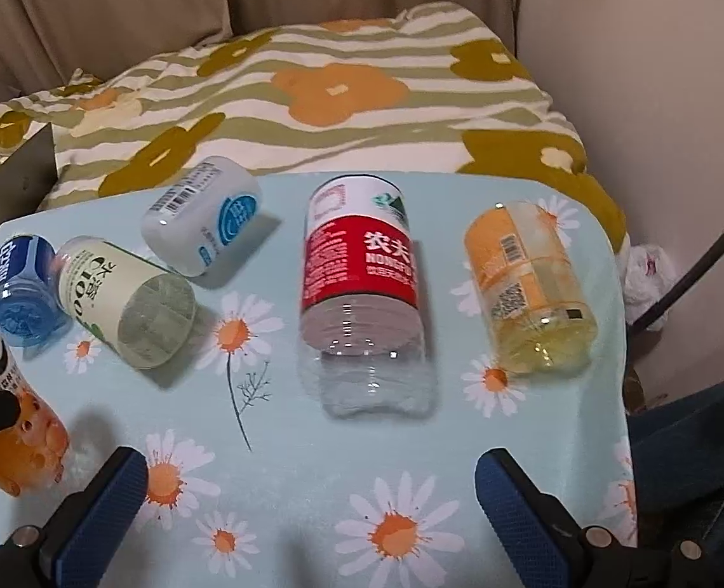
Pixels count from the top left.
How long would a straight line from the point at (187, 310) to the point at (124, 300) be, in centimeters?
5.0 cm
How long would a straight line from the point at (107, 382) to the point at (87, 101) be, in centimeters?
126.1 cm
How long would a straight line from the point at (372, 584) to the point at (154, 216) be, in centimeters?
25.5 cm
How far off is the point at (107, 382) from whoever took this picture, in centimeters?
The depth is 22.4 cm.
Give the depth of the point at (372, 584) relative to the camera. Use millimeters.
Approximately 153 mm.
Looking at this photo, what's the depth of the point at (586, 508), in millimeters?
It's 147 mm away.
